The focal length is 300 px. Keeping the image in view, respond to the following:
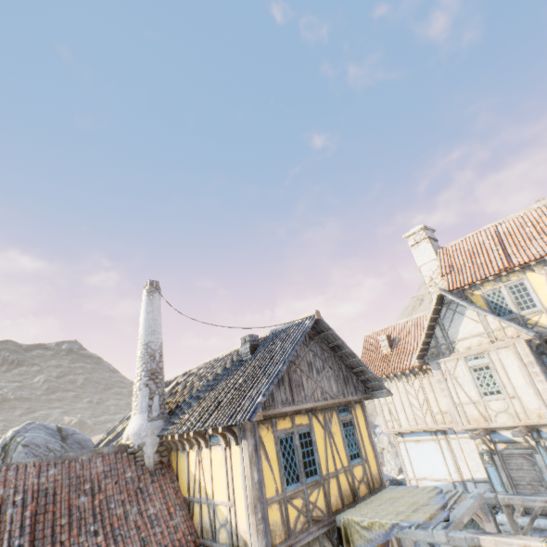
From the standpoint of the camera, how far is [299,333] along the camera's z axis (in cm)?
993

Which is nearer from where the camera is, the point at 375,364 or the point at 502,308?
the point at 502,308

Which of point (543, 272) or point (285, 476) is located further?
point (543, 272)

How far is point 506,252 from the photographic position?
13910 mm

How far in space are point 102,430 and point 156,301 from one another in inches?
2583

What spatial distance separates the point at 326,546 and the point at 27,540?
291 inches

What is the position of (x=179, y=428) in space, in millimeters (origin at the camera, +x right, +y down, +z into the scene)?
(-3015, 4976, 9568)

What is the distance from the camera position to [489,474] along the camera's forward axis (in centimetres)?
1256

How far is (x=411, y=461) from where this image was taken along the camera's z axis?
54.5 feet

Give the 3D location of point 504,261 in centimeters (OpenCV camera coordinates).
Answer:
(1026, -50, 1323)

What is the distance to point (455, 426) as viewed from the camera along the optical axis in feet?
44.6

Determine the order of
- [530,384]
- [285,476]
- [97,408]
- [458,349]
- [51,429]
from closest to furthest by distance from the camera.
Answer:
[285,476] < [530,384] < [458,349] < [51,429] < [97,408]

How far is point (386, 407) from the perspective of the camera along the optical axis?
17539 millimetres

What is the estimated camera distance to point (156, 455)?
10291 millimetres

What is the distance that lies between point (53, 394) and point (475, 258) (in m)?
99.2

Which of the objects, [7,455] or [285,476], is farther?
[7,455]

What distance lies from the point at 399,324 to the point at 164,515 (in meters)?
16.1

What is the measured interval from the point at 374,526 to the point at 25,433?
16.1m

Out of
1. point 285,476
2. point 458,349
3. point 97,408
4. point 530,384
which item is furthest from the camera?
point 97,408

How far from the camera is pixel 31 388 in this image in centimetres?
7814

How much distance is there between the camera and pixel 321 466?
907cm

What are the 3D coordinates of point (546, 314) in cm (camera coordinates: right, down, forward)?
(1103, 168, 1211)

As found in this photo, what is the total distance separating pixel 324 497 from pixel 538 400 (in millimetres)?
9220
